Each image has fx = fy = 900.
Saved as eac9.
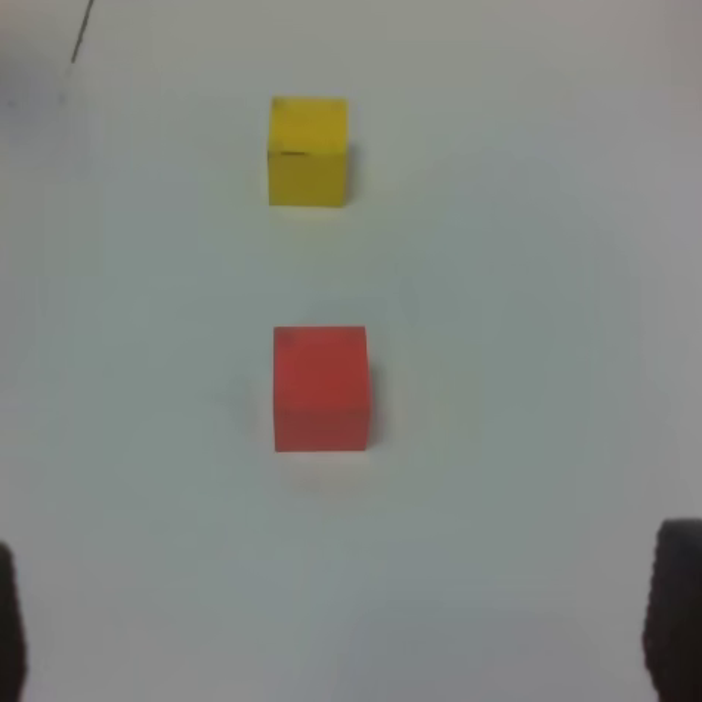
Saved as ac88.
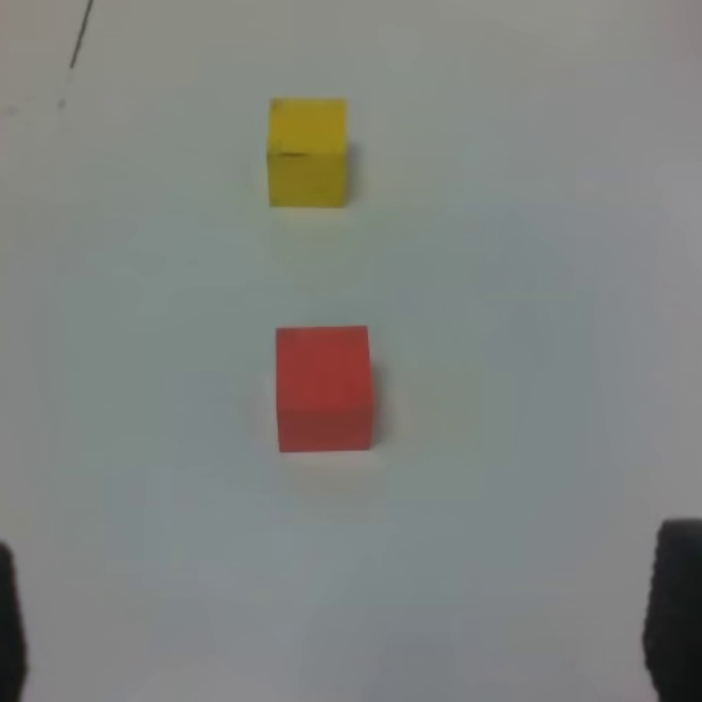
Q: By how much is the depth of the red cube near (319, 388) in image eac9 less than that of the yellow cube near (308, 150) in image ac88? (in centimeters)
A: 8.1
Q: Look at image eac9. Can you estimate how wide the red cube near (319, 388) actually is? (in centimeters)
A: 4.0
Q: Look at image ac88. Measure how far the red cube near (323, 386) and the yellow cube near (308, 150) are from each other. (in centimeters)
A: 14.0
